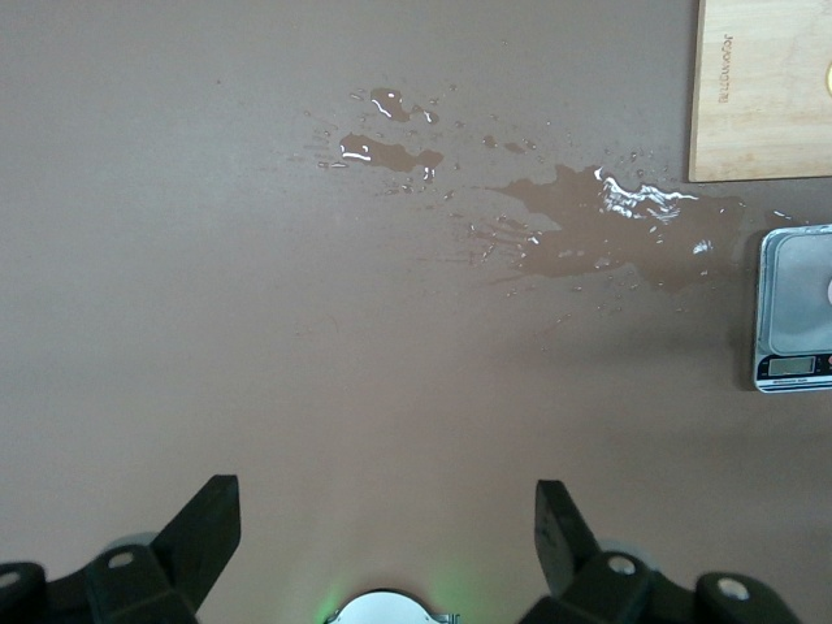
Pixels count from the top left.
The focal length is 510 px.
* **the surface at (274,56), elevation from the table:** 0.0 inches
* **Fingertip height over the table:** 18.6 inches
